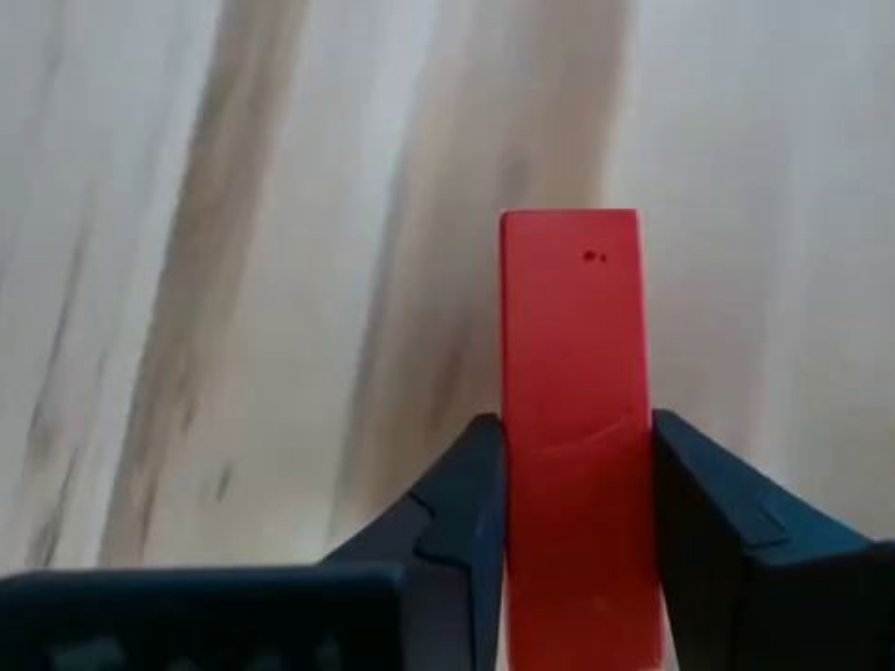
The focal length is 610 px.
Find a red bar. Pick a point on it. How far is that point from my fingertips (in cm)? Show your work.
Where the fingertips would meet: pixel (571, 440), depth: about 10.9 cm
Red bar: pixel (586, 625), depth: about 8.9 cm
Forward = object depth - fingertip depth = 8.9 - 10.9 = -2.0 cm
Right of the fingertips: about 0.0 cm
Down from the fingertips: about 2.4 cm
Total distance = sqrt(forward^2 + right^2 + down^2) = sqrt((-2.0)^2 + 0.0^2 + 2.4^2) = 3.1 cm
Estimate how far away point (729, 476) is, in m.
0.079
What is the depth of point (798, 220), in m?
0.139
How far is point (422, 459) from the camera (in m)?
0.128
